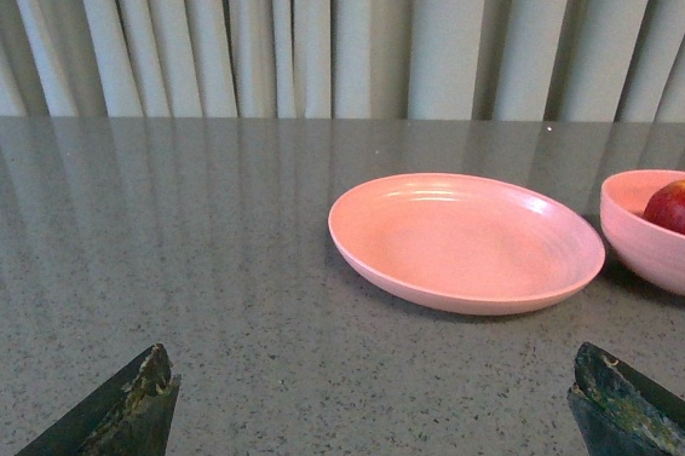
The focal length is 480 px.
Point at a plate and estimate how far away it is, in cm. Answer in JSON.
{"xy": [466, 243], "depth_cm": 37.9}
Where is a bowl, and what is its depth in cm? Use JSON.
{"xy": [656, 255], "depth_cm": 29.8}
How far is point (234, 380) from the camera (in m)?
0.255
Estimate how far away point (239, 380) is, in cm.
25.5
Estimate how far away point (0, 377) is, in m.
0.257
